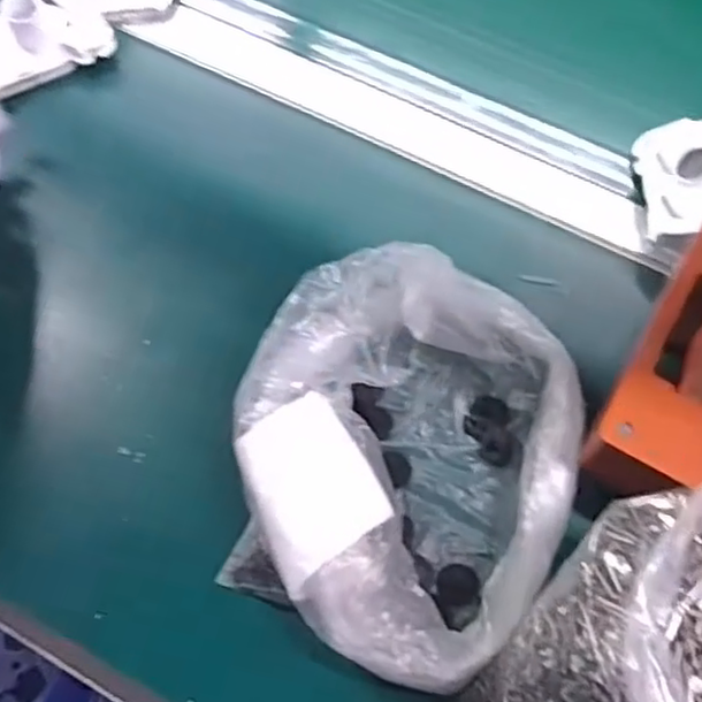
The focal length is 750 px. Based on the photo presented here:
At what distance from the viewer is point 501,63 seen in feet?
3.894

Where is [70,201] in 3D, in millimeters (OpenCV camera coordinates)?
(-182, -97, 500)

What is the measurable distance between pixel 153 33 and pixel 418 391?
33.2 centimetres

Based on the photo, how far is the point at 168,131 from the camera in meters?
0.541

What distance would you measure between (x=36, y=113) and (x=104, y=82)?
50mm

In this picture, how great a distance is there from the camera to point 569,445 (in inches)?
14.50

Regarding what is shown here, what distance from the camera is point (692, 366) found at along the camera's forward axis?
362 mm

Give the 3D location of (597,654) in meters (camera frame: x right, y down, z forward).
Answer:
(0.089, 0.110, 0.266)

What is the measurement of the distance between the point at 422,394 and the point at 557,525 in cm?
10.5

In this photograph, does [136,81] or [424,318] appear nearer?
[424,318]

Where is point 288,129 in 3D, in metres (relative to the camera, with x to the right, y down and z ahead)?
(-0.047, -0.168, 0.566)

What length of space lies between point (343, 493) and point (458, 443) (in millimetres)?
78

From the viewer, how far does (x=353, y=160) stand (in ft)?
1.850

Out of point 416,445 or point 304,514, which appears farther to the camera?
point 416,445

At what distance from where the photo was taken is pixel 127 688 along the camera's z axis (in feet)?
1.177

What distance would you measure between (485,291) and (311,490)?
0.136 meters

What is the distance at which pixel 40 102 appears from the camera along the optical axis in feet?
1.695

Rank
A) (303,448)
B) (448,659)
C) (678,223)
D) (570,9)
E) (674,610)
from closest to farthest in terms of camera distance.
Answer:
(674,610)
(448,659)
(303,448)
(678,223)
(570,9)

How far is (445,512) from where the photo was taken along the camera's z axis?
1.280ft

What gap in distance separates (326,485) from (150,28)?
14.59 inches

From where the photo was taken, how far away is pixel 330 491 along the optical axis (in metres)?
0.363

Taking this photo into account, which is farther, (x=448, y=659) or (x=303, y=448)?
(x=303, y=448)

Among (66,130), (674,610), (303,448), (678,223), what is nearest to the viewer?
(674,610)
